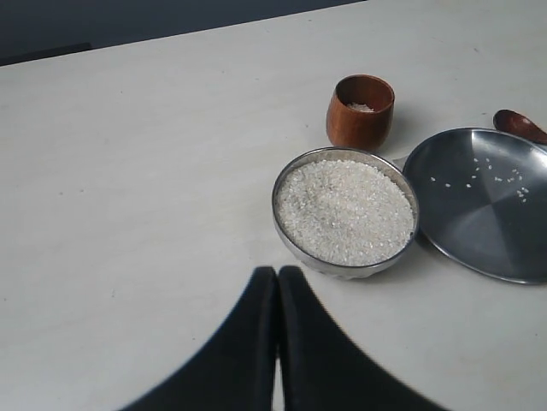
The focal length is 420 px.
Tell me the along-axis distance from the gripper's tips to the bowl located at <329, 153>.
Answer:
About 325 millimetres.
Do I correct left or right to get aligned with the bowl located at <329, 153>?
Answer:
Right.
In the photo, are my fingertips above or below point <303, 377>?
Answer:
Above.
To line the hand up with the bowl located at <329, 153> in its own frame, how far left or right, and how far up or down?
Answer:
Right 59 millimetres, down 51 millimetres.
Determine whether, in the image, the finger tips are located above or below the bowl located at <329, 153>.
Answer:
Below.
